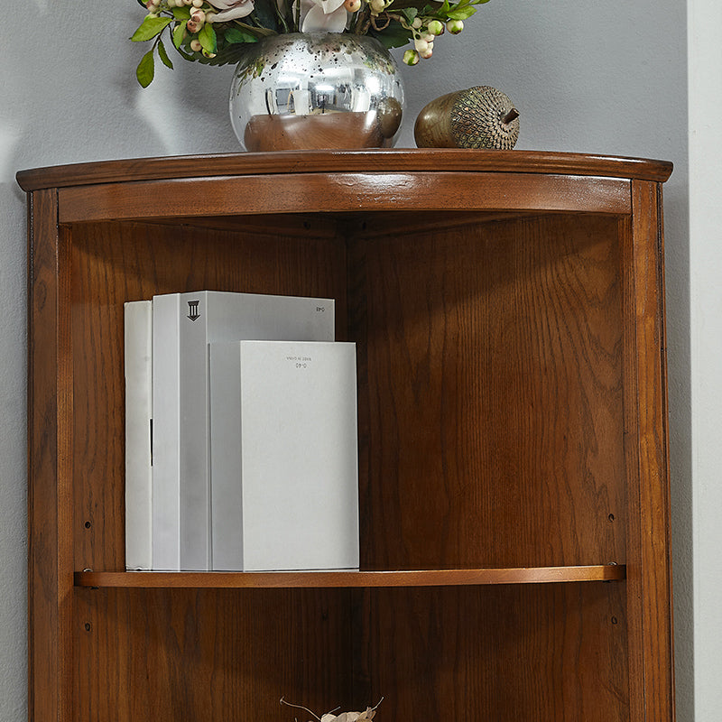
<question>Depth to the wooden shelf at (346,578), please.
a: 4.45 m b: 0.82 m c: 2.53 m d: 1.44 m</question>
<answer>d</answer>
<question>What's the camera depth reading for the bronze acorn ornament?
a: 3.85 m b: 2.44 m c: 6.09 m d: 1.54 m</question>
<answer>d</answer>
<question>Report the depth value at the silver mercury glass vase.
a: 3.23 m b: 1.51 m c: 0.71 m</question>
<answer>b</answer>
